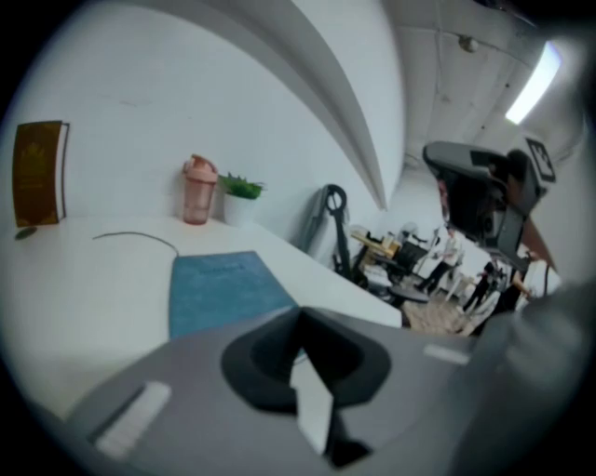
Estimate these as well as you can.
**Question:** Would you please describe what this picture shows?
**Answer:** A fisheye view past a gripper shows a white table with a teal notebook, a pink bottle, a potted plant and a brown book, with a cluttered room in the background.

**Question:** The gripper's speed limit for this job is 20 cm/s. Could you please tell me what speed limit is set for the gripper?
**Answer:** The gripper's speed limit is 20 cm/s.

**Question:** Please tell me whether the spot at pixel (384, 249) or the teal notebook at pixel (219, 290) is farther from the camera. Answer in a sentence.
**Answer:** The spot at pixel (384, 249) sits farther back.

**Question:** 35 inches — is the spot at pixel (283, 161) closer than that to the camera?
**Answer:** Yes

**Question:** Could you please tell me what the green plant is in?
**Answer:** In a white pot

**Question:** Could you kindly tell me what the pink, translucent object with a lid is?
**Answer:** It is a bottle that looks like a shaker cup.

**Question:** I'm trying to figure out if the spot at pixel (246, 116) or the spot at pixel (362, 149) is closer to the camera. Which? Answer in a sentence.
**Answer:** The spot at pixel (246, 116) is nearer the lens.

